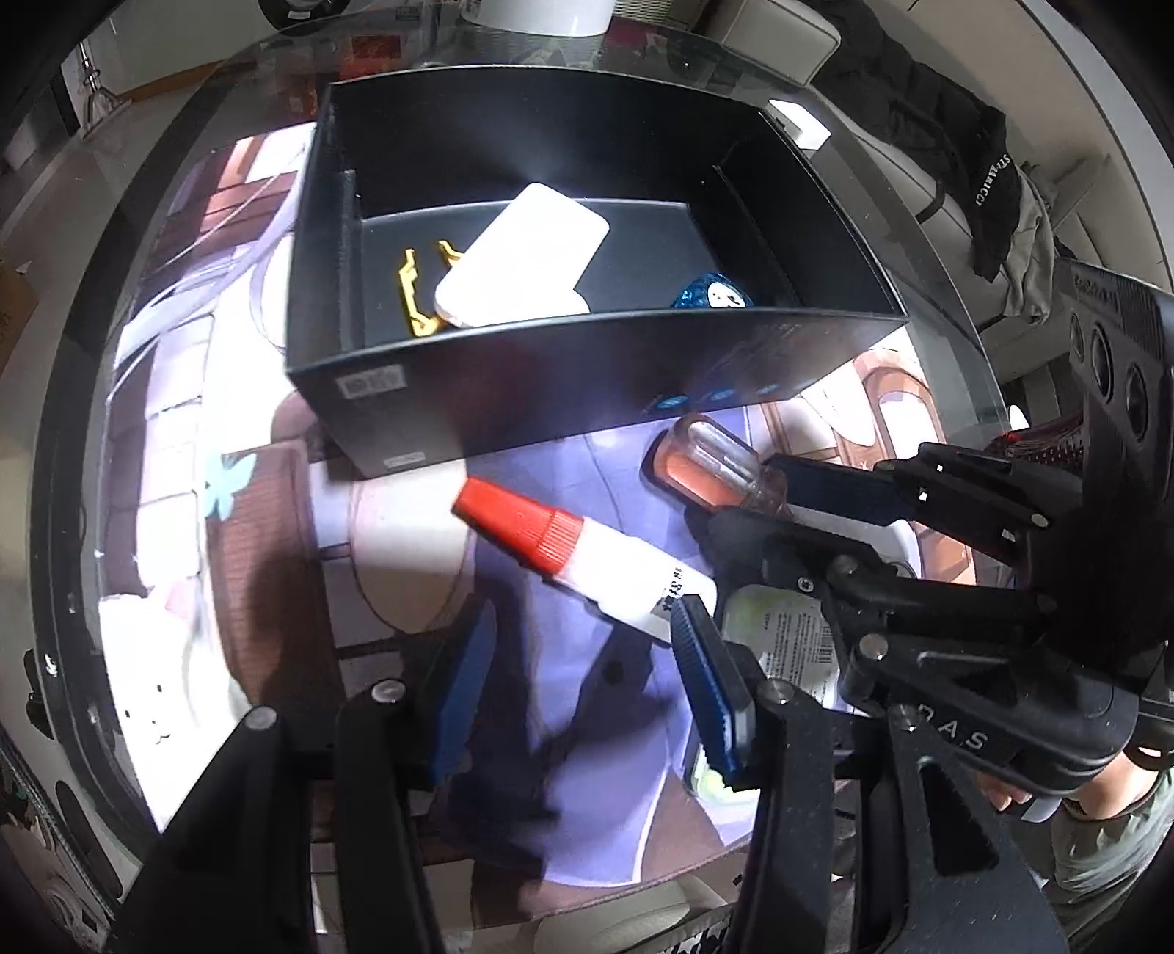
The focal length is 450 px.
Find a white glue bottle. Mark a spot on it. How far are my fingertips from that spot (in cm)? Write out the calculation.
Where the fingertips would meet: at (583, 605), depth ≈ 13.1 cm
White glue bottle: at (629, 577), depth ≈ 12.3 cm
Ahead = object depth − fingertip depth = 12.3 − 13.1 = -0.8 cm
Right of the fingertips ≈ 1.3 cm
Down from the fingertips ≈ -1.0 cm
Total distance = √(ahead² + right² + down²) = √((-0.8)² + 1.3² + (-1.0)²) = 1.8 cm
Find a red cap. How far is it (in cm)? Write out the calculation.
Pixel: (540, 534)
Edges: (506, 548), (525, 496)
Size in pixels = √((525 − 506)² + (548 − 496)²) = 55 px
Actual size ≈ 1.6 cm
Depth = focal length × actual size / size in pixels = 450 × 1.6 / 55 = 13.1 cm
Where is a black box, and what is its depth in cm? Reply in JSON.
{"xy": [417, 157], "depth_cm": 13.0}
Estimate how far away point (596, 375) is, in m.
0.109
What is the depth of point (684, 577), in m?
0.129
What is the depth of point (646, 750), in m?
0.135
